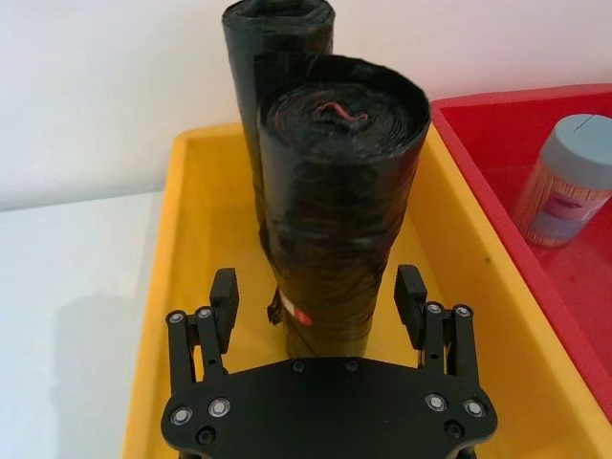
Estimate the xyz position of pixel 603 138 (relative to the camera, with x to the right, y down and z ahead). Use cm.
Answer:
(18.4, -5.7, 22.9)

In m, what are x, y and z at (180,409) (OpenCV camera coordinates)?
(-0.034, 0.049, 0.102)

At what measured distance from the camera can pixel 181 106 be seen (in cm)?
27.8

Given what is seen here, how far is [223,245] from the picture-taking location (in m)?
0.293

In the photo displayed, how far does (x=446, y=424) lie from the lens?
9.7 centimetres

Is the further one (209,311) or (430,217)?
(430,217)

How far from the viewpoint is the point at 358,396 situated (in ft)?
0.339

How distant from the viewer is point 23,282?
27.6cm

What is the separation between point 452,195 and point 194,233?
0.551ft

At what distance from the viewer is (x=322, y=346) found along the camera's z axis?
7.10 inches

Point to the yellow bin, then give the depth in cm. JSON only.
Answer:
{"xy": [163, 288], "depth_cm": 18.7}

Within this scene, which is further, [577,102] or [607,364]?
[577,102]

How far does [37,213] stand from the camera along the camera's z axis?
1.057 feet

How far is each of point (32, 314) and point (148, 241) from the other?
92 millimetres

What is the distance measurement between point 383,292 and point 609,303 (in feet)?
0.490

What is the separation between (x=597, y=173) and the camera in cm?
22.2

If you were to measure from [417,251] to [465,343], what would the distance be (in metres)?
0.150

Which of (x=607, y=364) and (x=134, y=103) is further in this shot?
(x=134, y=103)
